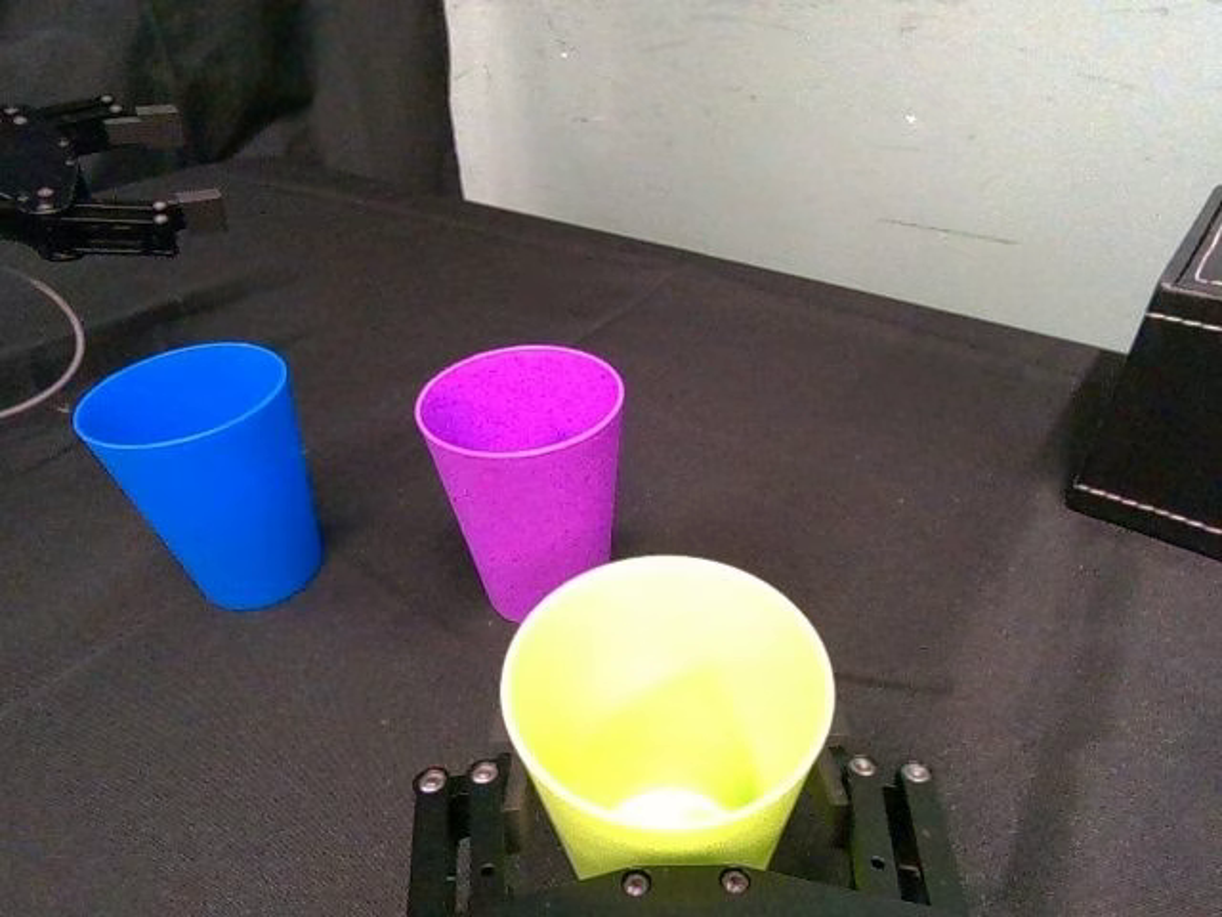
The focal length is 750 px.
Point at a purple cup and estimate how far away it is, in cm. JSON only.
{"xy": [520, 476], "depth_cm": 21.0}
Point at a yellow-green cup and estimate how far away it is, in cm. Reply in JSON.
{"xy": [667, 713], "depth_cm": 18.0}
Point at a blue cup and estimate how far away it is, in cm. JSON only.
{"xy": [203, 472], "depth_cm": 22.7}
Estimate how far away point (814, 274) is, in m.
0.774
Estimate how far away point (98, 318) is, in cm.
49.0
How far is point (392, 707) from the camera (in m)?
0.240
